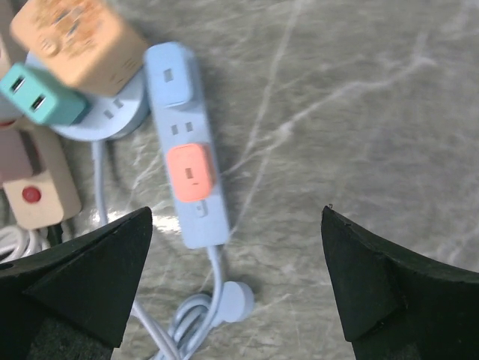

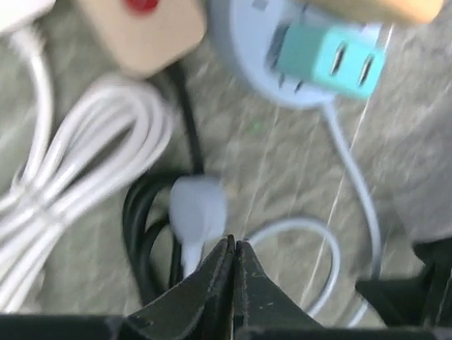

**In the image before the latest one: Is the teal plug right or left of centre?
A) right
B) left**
B

